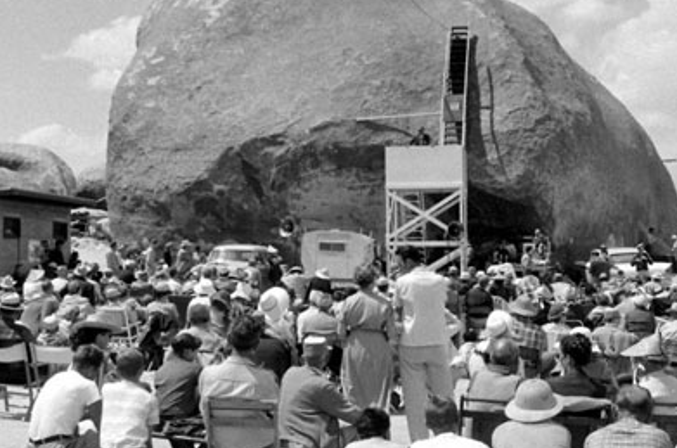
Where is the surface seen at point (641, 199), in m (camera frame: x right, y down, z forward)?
(10.88, -0.87, 35.57)

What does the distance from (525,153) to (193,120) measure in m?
10.4

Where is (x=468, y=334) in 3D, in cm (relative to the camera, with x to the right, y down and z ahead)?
(167, 142, 1267)

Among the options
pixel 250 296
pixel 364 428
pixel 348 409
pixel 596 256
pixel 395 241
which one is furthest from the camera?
pixel 395 241

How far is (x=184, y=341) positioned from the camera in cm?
782

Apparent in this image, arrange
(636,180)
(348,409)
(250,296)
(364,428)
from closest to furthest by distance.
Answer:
(364,428) < (348,409) < (250,296) < (636,180)

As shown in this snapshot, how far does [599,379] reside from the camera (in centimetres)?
713

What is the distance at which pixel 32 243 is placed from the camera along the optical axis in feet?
71.2

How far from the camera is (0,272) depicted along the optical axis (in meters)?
21.5

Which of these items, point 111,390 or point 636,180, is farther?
point 636,180

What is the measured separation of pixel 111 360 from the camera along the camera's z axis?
10.6 m

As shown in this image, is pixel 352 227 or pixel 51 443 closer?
pixel 51 443

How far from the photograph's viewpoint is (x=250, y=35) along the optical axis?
3224 cm

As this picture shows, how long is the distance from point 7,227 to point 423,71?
1416cm

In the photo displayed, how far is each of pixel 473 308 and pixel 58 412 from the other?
716 centimetres

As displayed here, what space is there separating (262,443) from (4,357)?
15.4ft

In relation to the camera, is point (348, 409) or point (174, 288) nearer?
point (348, 409)

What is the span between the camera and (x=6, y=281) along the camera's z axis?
47.9ft

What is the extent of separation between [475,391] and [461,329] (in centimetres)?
483

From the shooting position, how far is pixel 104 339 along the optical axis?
8.49 m

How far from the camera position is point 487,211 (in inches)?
1193

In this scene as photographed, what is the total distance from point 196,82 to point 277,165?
14.2 ft

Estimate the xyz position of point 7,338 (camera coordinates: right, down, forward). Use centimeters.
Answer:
(-340, 117, 1007)
